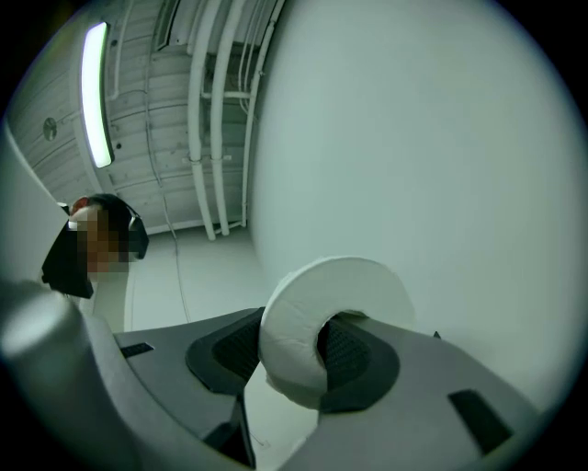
**Question:** Tell me the distance from the viewpoint to the spot at pixel (x=380, y=295).
**Answer:** approximately 7.5 cm

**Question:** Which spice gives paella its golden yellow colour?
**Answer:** Saffron

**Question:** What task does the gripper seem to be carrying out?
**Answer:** Grasping a white roll

**Question:** Can you estimate how far the spot at pixel (x=352, y=287) is from the roll at (x=286, y=341)?
**Answer:** approximately 5.2 cm

**Question:** Quick one: depth of the roll at (x=286, y=341)?
**Answer:** approximately 7.2 cm

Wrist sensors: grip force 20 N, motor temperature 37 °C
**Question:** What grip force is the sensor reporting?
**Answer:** 20 N

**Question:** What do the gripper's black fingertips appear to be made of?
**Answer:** Rubber or soft plastic

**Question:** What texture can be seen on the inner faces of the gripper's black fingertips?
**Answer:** They are covered in fine ridges.

